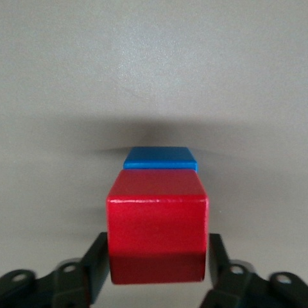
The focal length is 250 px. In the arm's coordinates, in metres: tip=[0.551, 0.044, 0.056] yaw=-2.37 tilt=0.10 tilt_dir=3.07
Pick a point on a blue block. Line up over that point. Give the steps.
Blue block: pixel (160, 158)
Going straight down, the gripper lands at: (161, 245)
Gap right in the picture ≈ 0.001 m
Gap up in the picture ≈ 0.054 m
Picture right, in the arm's axes = (cos(yaw), sin(yaw)) = (cos(-2.37), sin(-2.37)) = (-0.717, -0.697)
Picture up, in the arm's axes = (-sin(yaw), cos(yaw)) = (0.697, -0.717)
Move = gap right · picture right + gap up · picture up = 0.001 · (-0.717, -0.697) + 0.054 · (0.697, -0.717) = (0.037, -0.039) m
New position = tip + move = (0.551, 0.044) + (0.037, -0.039) = (0.588, 0.005) m
Distance to move = √(0.037² + (-0.039)²) = 0.054 m
Already lined up (within 0.02 m)? 0.054 ≥ 0.02, so no
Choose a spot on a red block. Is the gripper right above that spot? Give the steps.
Red block: pixel (158, 225)
Going straight down, the gripper lands at: (161, 245)
Gap right in the picture ≈ -0.001 m
Gap up in the picture ≈ 0.033 m
Picture right, in the arm's axes = (cos(yaw), sin(yaw)) = (cos(-2.37), sin(-2.37)) = (-0.717, -0.697)
Picture up, in the arm's axes = (-sin(yaw), cos(yaw)) = (0.697, -0.717)
Move = gap right · picture right + gap up · picture up = -0.001 · (-0.717, -0.697) + 0.033 · (0.697, -0.717) = (0.024, -0.023) m
New position = tip + move = (0.551, 0.044) + (0.024, -0.023) = (0.575, 0.021) m
Distance to move = √(0.024² + (-0.023)²) = 0.033 m
Lined up (within 0.02 m)? 0.033 ≥ 0.02, so no
